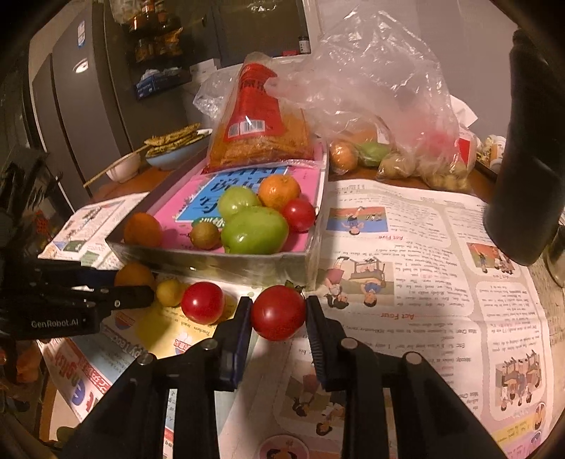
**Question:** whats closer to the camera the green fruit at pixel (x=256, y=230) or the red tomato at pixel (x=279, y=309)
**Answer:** The red tomato

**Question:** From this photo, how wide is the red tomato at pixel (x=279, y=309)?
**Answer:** Approx. 30 millimeters

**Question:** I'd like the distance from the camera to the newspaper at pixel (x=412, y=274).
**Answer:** Approx. 151 millimeters

